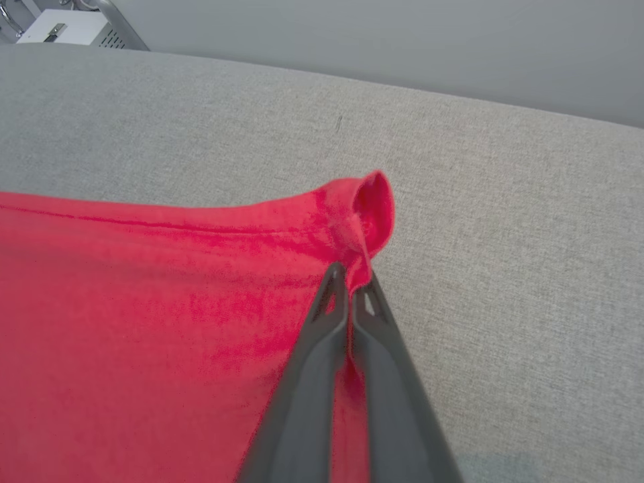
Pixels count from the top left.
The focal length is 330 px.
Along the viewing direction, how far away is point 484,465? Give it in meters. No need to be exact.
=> 0.16 m
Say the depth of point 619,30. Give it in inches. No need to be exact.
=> 12 in
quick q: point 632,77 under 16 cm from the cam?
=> No
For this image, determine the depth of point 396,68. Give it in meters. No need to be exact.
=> 0.46 m
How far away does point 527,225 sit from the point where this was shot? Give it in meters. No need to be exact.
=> 0.20 m
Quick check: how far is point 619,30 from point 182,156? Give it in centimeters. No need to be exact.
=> 43 cm
